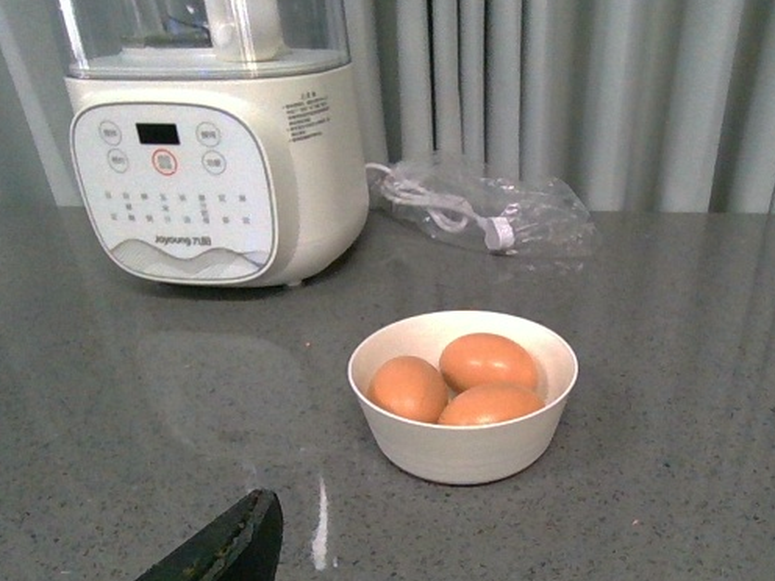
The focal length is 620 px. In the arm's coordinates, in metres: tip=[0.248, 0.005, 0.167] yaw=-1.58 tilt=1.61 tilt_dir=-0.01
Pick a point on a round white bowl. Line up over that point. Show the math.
Round white bowl: at (464, 438)
Going straight down, the gripper lands: below the picture
Offset right in the picture ≈ -0.015 m
Offset up in the picture ≈ 0.154 m
Picture right, in the arm's axes = (cos(yaw), sin(yaw)) = (cos(-1.58), sin(-1.58)) = (-0.009, -1.000)
Picture up, in the arm's axes = (-sin(yaw), cos(yaw)) = (1.000, -0.009)
Move = offset right · picture right + offset up · picture up = -0.015 · (-0.009, -1.000) + 0.154 · (1.000, -0.009) = (0.154, 0.014) m
Goal = tip + move = (0.248, 0.005) + (0.154, 0.014) = (0.402, 0.019) m
Length of the move = √(0.154² + 0.014²) = 0.155 m
Lined up to begin with (within 0.02 m)? 0.155 ≥ 0.02, so no
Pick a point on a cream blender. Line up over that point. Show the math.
Cream blender: at (213, 133)
Going straight down, the gripper lands: below the picture
Offset right in the picture ≈ -0.189 m
Offset up in the picture ≈ 0.371 m
Picture right, in the arm's axes = (cos(yaw), sin(yaw)) = (cos(-1.58), sin(-1.58)) = (-0.009, -1.000)
Picture up, in the arm's axes = (-sin(yaw), cos(yaw)) = (1.000, -0.009)
Move = offset right · picture right + offset up · picture up = -0.189 · (-0.009, -1.000) + 0.371 · (1.000, -0.009) = (0.373, 0.186) m
Goal = tip + move = (0.248, 0.005) + (0.373, 0.186) = (0.621, 0.191) m
Length of the move = √(0.373² + 0.186²) = 0.417 m
Lined up to begin with (within 0.02 m)? 0.417 ≥ 0.02, so no
